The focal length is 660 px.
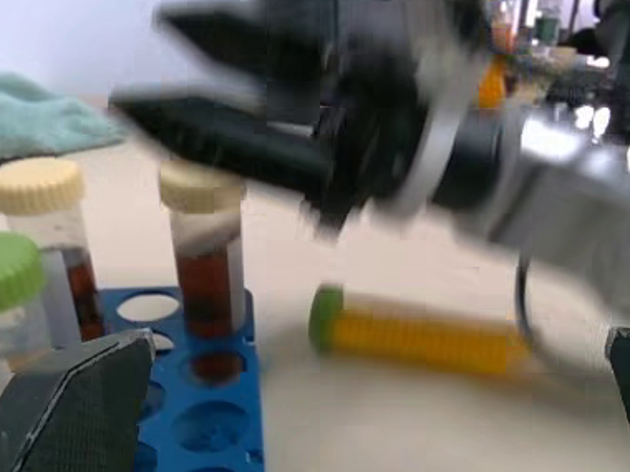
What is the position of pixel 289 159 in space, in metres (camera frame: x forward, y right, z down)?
(0.239, -0.009, -0.027)

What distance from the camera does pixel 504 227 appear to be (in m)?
0.255

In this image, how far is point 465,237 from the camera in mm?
268

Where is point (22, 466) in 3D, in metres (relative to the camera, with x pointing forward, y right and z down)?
(0.060, -0.028, 0.022)

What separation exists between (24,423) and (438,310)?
323 mm

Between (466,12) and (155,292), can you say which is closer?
(466,12)

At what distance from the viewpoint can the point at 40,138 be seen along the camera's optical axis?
622mm

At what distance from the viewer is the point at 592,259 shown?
25.1 cm

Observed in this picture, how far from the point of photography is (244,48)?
0.284 m

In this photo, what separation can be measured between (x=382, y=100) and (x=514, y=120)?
5.4 centimetres

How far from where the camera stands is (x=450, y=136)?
9.21 inches

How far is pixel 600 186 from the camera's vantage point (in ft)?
0.781

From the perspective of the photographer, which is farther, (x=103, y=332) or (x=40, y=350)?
(x=103, y=332)

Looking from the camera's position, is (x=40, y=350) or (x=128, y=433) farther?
(x=40, y=350)

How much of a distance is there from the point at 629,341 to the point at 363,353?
246 mm

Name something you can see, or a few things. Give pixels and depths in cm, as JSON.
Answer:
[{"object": "green cap", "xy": [325, 320], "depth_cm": 33.2}]

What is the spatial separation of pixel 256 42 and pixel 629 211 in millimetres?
163

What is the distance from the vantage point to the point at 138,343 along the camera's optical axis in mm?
91
